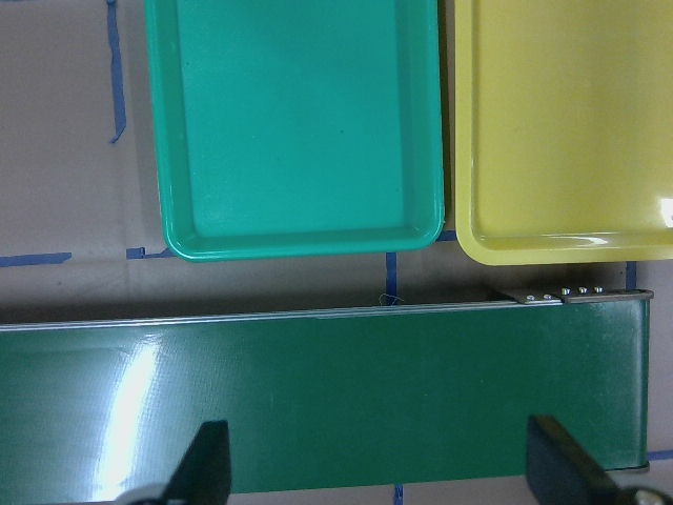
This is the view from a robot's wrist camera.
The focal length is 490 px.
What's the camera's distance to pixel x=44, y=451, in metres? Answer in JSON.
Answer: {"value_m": 0.404}
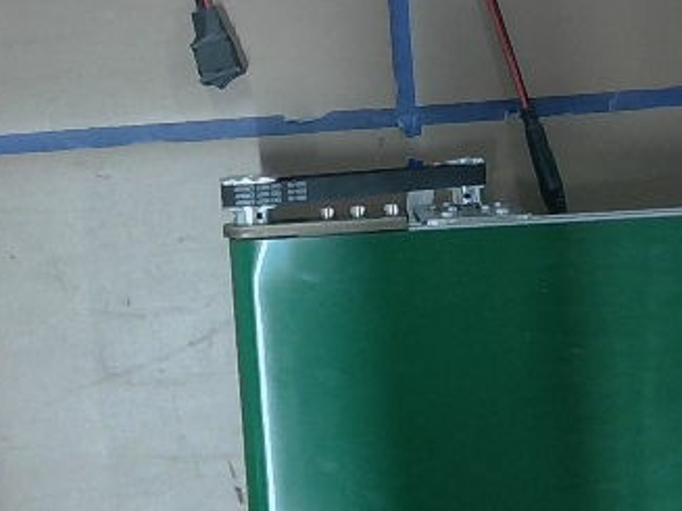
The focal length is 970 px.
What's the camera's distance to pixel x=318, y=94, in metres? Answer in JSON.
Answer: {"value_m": 0.487}
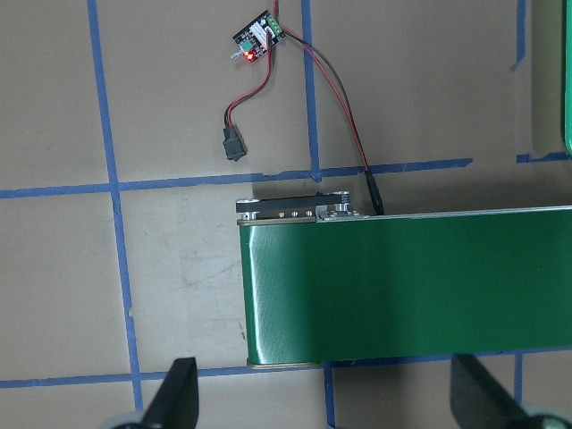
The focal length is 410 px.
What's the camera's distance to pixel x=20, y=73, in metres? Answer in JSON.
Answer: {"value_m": 0.473}
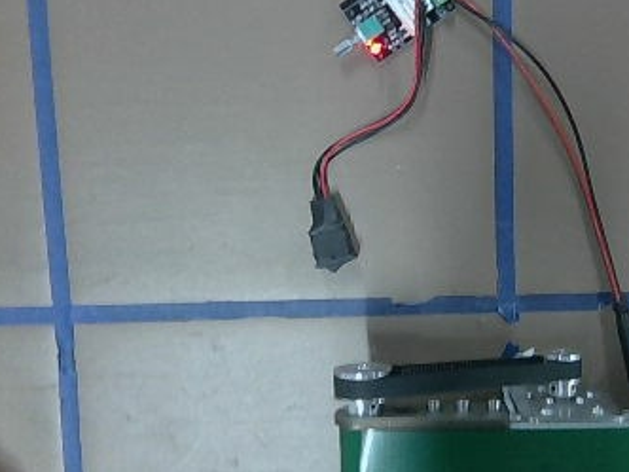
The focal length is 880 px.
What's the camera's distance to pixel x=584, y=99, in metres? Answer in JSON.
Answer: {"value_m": 0.460}
